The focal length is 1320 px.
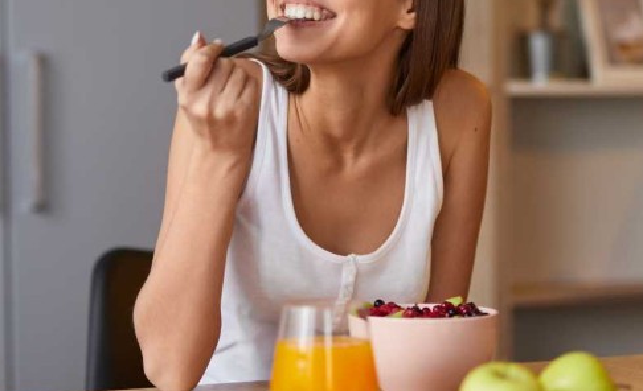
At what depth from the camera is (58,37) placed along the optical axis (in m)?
2.62

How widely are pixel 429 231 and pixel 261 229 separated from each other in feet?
0.76

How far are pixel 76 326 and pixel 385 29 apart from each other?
3.83 ft

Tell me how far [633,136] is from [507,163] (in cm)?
58

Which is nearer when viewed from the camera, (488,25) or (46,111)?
(46,111)

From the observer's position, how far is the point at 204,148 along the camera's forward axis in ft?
5.07

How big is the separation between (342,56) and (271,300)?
33 cm

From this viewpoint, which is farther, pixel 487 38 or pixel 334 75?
pixel 487 38

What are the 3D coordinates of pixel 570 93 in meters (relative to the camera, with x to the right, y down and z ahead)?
(0.61, -0.25, 3.27)

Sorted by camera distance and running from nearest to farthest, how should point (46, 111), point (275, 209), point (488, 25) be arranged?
point (275, 209) < point (46, 111) < point (488, 25)

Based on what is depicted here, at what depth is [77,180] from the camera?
8.70 feet

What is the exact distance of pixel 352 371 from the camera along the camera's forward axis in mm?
1183

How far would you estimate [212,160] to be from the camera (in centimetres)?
155

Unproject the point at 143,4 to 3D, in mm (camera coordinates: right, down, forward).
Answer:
(-366, -393, 2698)

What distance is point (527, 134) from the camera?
350cm

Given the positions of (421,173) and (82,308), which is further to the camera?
(82,308)

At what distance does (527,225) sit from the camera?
3508 mm

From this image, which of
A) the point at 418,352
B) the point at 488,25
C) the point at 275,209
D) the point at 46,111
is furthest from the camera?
the point at 488,25

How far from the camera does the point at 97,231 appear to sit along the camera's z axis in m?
2.67

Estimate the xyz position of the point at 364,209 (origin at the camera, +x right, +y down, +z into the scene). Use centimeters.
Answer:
(6, 2, 179)

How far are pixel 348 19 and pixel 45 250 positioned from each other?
116 cm

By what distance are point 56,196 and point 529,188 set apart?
139 centimetres

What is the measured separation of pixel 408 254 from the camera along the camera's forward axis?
5.73ft
